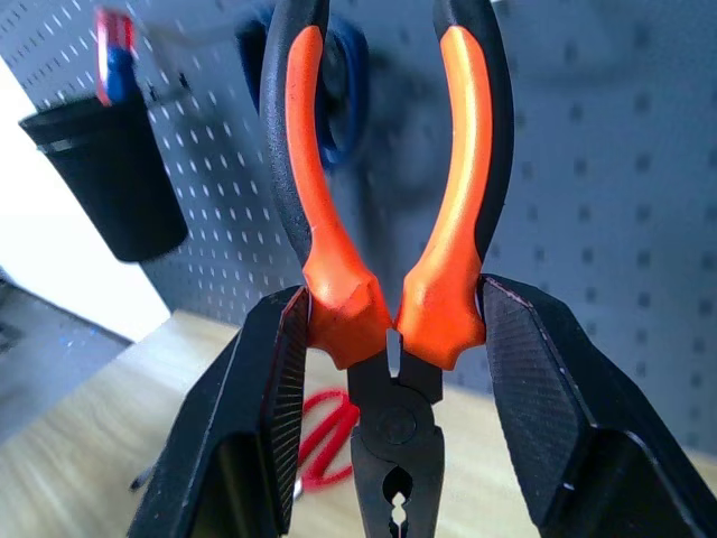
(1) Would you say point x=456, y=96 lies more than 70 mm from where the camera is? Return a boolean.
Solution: True
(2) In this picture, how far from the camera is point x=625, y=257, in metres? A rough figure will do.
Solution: Roughly 0.23 m
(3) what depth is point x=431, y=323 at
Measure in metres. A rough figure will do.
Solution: Roughly 0.10 m
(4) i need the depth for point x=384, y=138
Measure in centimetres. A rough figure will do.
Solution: Roughly 26 cm
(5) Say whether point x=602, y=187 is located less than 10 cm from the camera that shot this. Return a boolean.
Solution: False
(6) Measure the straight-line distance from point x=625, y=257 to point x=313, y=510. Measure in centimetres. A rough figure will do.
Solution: Roughly 25 cm
